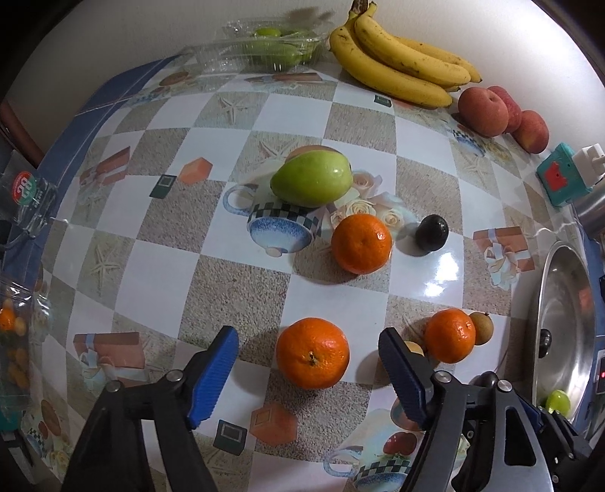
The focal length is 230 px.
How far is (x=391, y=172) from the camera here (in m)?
0.18

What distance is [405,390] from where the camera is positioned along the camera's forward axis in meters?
0.08

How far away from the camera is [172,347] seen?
0.13 m

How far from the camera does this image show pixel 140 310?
14.0cm

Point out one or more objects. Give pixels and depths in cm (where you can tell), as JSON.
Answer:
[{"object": "orange", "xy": [313, 354], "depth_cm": 10.8}, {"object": "clear box", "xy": [265, 45]}, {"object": "green fruit", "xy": [312, 178], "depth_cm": 13.7}]

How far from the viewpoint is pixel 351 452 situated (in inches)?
4.66

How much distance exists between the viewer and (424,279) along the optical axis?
0.15 m

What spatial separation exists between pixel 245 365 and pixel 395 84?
1.031ft

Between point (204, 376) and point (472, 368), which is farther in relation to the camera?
point (472, 368)

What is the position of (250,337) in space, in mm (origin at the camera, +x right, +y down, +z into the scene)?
(-36, 45, 140)

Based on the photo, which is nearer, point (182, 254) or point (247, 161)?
point (182, 254)

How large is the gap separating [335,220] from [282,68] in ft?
0.78

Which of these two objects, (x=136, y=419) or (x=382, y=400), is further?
(x=382, y=400)

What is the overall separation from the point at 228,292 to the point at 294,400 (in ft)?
0.27

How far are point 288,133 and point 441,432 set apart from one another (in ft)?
0.73

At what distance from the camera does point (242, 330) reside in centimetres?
14.1

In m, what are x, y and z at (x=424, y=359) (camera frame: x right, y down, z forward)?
(0.049, 0.039, 0.082)

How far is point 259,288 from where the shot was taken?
14.9 cm
